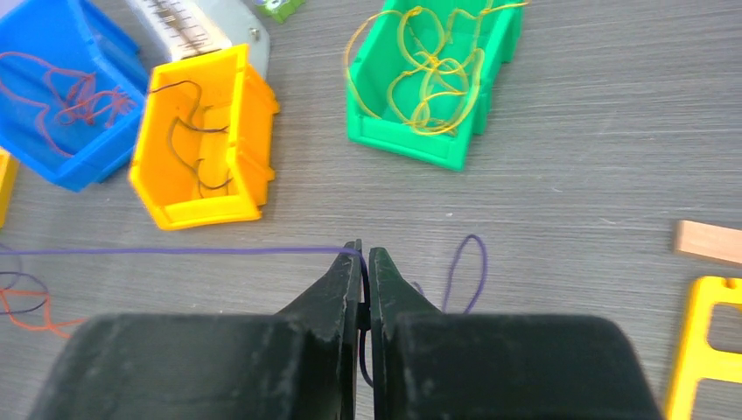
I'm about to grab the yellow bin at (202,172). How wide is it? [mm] I'd estimate 133 millimetres.
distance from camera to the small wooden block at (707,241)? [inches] Approximately 11.1 inches.
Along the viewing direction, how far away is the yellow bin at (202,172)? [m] Estimated at 0.452 metres.
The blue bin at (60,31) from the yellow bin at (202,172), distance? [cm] About 31.2 centimetres apart.
